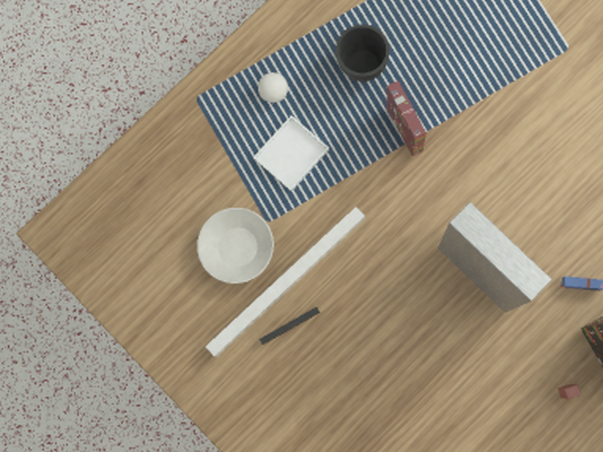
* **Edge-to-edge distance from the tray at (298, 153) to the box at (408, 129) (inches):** 4 in
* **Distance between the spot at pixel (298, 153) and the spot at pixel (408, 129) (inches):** 7 in
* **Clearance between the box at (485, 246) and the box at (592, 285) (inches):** 2 in
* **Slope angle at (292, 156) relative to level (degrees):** 0°
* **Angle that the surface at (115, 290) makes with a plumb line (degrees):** 90°
